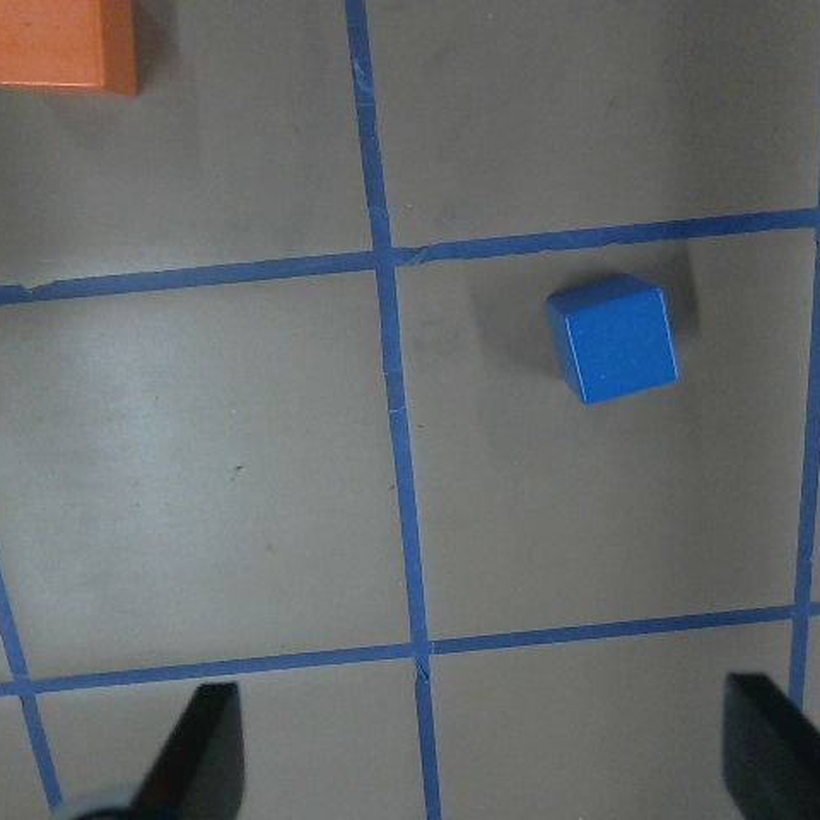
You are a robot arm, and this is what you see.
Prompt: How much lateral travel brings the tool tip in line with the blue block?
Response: 8.0 centimeters to the right

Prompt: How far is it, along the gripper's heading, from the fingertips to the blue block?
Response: 23.3 centimeters

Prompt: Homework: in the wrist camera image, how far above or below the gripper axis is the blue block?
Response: 7.3 centimeters up

